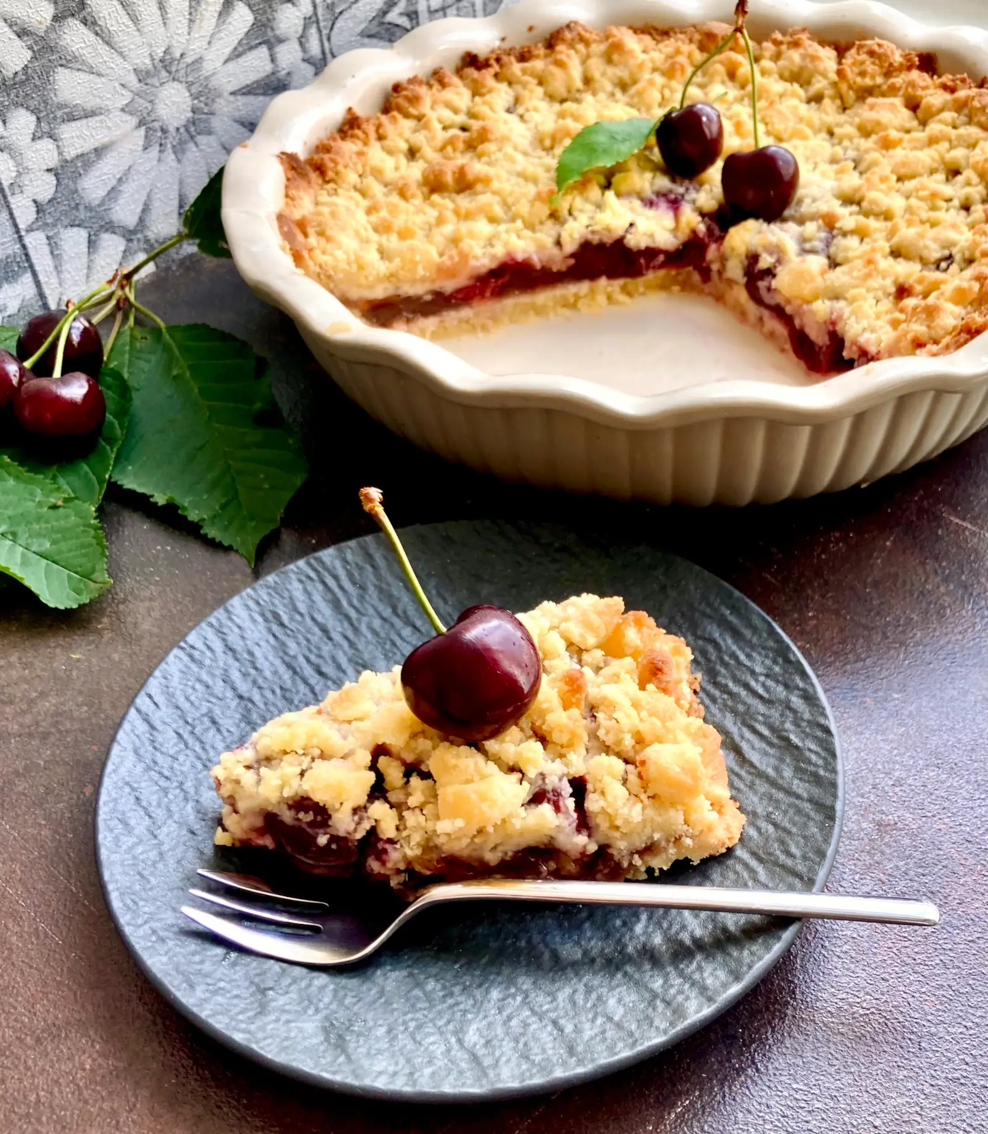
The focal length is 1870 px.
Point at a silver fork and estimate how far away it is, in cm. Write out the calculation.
Location: (375, 926)
Endpoints: (188, 915), (930, 904)
Size in pixels = √((930 - 188)² + (915 - 904)²) = 742 px
Actual size ≈ 15.3 cm
Depth = focal length · actual size / size in pixels = 1870 · 15.3 / 742 = 38.6 cm
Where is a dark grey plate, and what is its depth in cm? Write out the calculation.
Location: (465, 958)
Endpoints: (97, 845), (840, 816)
Size in pixels = √((840 - 97)² + (845 - 816)²) = 744 px
Actual size ≈ 15.8 cm
Depth = focal length · actual size / size in pixels = 1870 · 15.8 / 744 = 39.7 cm
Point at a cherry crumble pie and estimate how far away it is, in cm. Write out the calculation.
Location: (512, 785)
Endpoints: (226, 808), (716, 739)
Size in pixels = √((716 - 226)² + (808 - 739)²) = 495 px
Actual size ≈ 10.5 cm
Depth = focal length · actual size / size in pixels = 1870 · 10.5 / 495 = 39.7 cm
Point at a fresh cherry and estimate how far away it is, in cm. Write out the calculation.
Location: (464, 661)
Endpoints: (364, 489), (505, 727)
Size in pixels = √((505 - 364)² + (727 - 489)²) = 277 px
Actual size ≈ 5.7 cm
Depth = focal length · actual size / size in pixels = 1870 · 5.7 / 277 = 38.5 cm
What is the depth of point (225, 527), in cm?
50.3
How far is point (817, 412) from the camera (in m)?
0.45
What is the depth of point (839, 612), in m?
0.48
